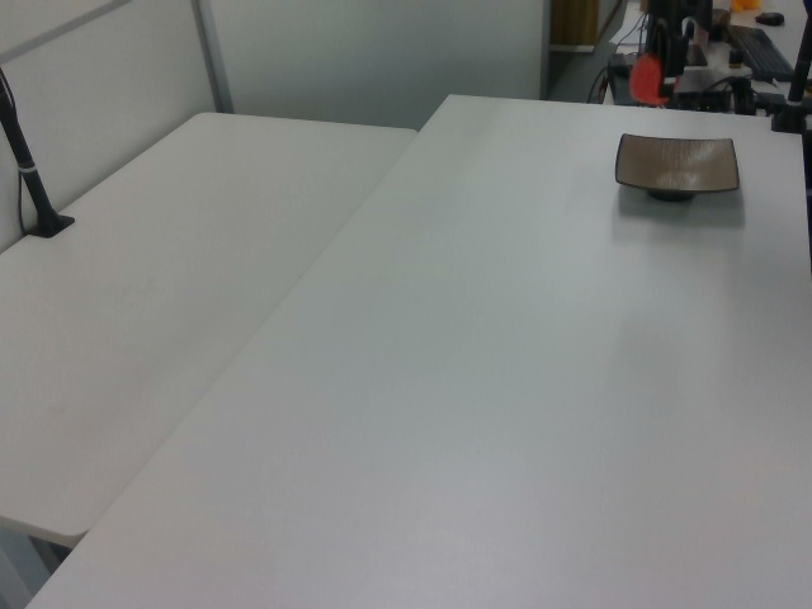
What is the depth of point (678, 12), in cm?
116.3
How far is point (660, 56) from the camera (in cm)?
120.6
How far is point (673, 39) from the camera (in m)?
1.160
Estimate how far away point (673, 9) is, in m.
1.162
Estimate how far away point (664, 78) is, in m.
1.222
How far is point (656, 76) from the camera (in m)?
1.296
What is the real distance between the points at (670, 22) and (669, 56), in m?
0.052
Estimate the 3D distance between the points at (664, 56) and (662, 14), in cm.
6.4
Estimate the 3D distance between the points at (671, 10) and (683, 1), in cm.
1.9
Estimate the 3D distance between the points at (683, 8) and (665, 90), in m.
0.125
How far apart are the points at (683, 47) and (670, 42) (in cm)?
2.1
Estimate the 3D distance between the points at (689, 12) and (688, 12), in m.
0.003
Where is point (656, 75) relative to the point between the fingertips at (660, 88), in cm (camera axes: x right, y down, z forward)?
0.1, -2.7, 2.2
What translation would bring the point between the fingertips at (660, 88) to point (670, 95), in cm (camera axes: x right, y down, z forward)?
0.5, 2.2, -3.4
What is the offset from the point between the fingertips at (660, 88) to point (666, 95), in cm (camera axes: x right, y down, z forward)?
-0.3, 2.3, -3.9
